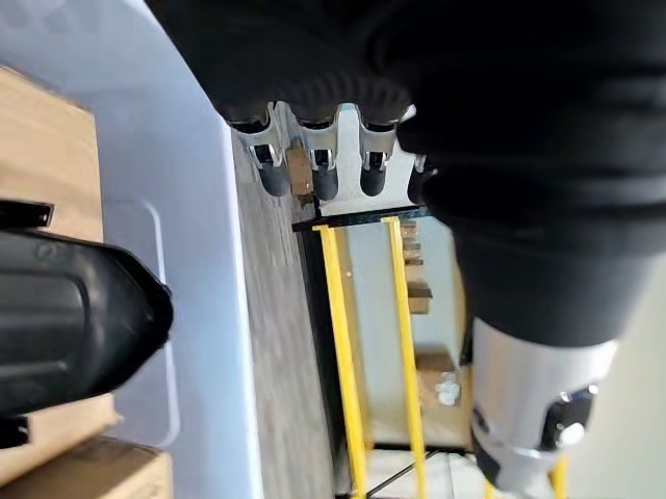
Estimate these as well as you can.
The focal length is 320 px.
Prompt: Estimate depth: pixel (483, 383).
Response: ~10.4 cm

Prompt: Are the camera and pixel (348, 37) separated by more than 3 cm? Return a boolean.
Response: true

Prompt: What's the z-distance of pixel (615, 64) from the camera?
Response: ~5.1 cm

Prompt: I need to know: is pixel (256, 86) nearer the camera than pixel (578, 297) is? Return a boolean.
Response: false

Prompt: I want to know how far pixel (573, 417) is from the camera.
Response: ~9.5 cm

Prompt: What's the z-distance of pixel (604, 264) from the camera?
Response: ~6.6 cm

